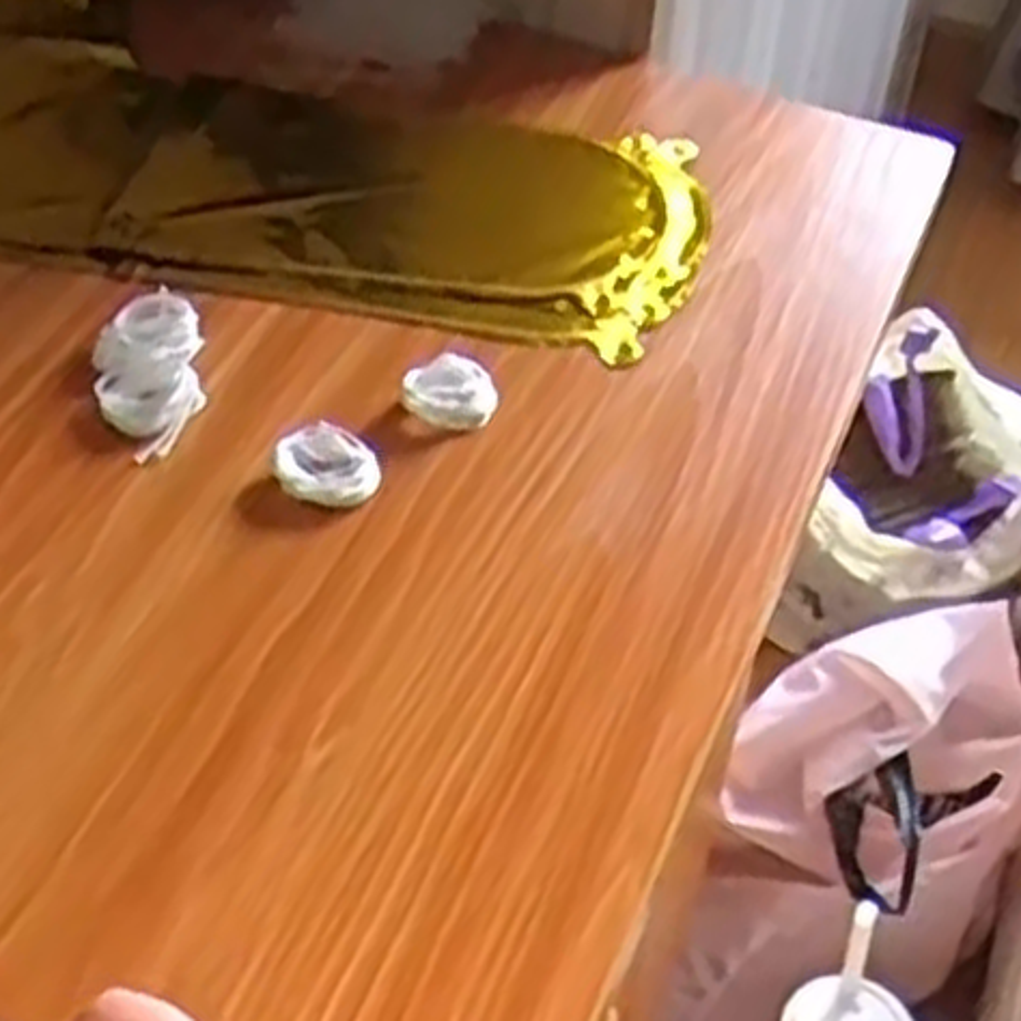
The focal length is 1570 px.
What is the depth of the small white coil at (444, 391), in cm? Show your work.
Opposite edges: (400, 392), (499, 393)
Actual size ≈ 3.4 cm
Size in the image = √((499 − 400)² + (393 − 392)²) = 99 px
Distance from the camera = focal length × actual size / size in the image = 1570 × 3.4 / 99 = 53.9 cm
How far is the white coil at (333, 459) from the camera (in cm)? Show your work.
Opposite edges: (272, 465), (381, 465)
Actual size ≈ 3.6 cm
Size in the image = 381 − 272 = 109 px
Distance from the camera = focal length × actual size / size in the image = 1570 × 3.6 / 109 = 51.9 cm
